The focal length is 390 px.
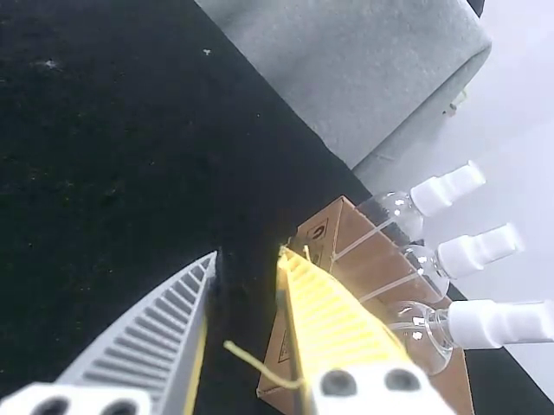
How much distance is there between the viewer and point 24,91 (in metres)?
0.228

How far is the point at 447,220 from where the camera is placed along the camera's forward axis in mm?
1450

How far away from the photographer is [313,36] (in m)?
0.582

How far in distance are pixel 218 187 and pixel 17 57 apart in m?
0.150

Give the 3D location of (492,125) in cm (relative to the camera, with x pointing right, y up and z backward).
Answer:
(87.2, 30.3, -152.2)

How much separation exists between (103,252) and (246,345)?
10.2 cm

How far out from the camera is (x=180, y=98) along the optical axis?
0.323 m

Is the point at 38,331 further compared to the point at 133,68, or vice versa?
the point at 133,68

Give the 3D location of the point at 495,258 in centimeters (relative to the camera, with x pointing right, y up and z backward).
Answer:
(13.1, -3.1, -22.6)

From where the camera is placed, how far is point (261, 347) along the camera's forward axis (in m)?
0.250

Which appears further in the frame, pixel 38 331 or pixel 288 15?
pixel 288 15

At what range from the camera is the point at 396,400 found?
0.075 meters

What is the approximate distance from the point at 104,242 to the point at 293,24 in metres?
0.481

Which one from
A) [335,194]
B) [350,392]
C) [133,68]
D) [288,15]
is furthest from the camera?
[288,15]

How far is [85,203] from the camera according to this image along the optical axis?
219 mm

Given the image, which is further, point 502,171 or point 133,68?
point 502,171

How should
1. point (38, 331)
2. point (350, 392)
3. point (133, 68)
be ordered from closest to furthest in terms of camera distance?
point (350, 392)
point (38, 331)
point (133, 68)

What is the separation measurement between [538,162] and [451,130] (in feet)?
1.549

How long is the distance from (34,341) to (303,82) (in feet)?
1.792

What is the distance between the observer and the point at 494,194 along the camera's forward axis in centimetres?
135.2

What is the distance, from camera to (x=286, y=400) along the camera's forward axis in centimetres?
22.5

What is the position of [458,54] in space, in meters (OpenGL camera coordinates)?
(0.282, 0.221, -0.580)

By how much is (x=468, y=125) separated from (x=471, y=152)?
6.04 inches
